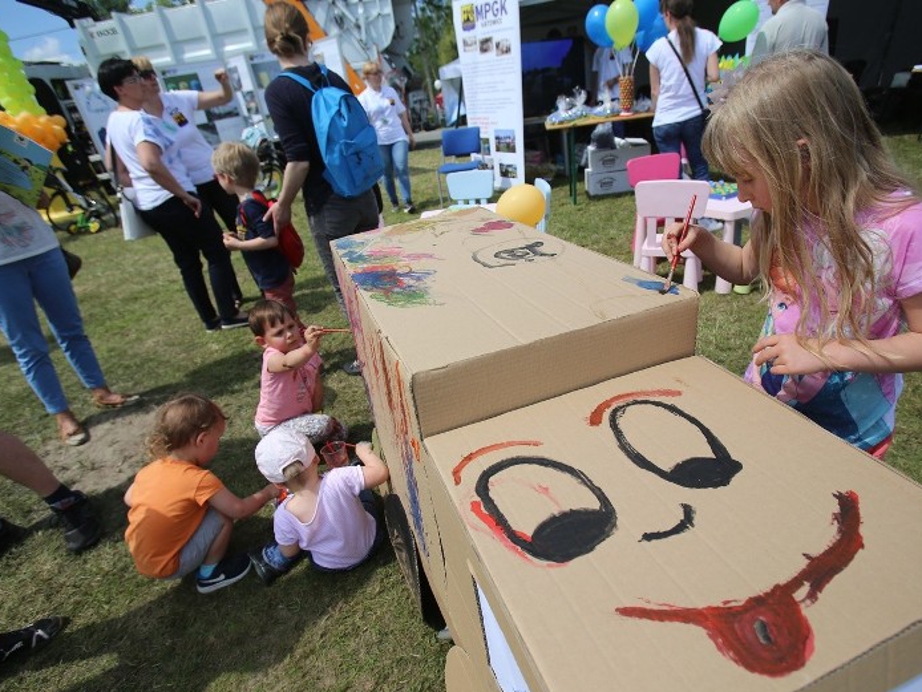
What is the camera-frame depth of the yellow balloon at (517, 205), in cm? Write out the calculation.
Opposite edges: (499, 197), (545, 210)
Real size parallel to the image plane ≈ 32.1 cm
Apparent size = sqrt((545 - 499)^2 + (210 - 197)^2) = 48 px
Focal length ≈ 520 px
Distance = focal length * real size / apparent size = 520 * 32.1 / 48 = 347.8 cm
